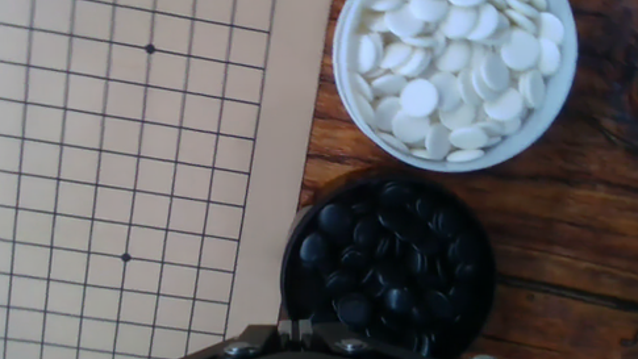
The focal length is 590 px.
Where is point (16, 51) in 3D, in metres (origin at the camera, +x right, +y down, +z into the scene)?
(-0.182, -0.077, 0.354)

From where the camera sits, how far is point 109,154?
0.370 metres

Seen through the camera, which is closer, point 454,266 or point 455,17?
point 455,17

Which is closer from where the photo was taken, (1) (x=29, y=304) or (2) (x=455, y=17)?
(2) (x=455, y=17)

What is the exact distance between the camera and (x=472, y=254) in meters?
0.352

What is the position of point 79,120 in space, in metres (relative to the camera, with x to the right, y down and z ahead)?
(-0.148, -0.037, 0.365)

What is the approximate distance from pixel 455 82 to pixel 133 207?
21.2 cm

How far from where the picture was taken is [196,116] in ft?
1.211

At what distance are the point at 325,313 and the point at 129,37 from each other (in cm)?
20.5

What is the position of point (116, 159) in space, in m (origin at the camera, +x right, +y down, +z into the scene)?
(-0.127, -0.012, 0.371)

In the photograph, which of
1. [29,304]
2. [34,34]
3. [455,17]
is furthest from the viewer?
[29,304]

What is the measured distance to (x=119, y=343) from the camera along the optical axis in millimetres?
395

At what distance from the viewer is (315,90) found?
0.371 m

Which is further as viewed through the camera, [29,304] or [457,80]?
[29,304]

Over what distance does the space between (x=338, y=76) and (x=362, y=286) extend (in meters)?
0.127

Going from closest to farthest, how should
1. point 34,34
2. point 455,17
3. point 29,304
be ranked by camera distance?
point 455,17 → point 34,34 → point 29,304

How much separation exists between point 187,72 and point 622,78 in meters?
0.275

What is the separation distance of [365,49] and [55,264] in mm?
239

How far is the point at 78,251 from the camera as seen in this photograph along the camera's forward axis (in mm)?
381

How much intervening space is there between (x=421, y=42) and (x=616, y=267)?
0.215m

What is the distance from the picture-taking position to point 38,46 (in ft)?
1.163

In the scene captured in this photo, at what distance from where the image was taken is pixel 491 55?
33.0 cm

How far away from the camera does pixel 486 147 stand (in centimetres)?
35.3
